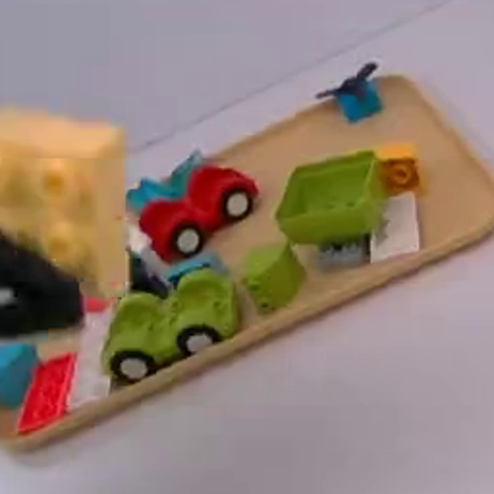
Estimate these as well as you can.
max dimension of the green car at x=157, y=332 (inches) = 4
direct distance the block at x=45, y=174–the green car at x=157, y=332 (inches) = 13
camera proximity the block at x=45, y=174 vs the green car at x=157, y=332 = block
